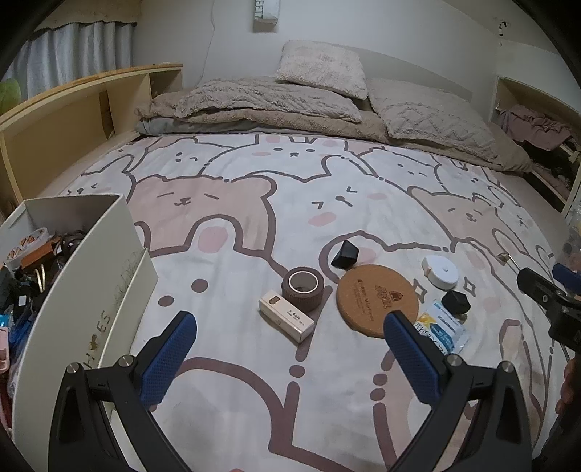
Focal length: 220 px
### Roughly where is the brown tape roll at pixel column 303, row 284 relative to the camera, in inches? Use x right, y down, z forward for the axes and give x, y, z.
[0.6, 1.4, 8.6]

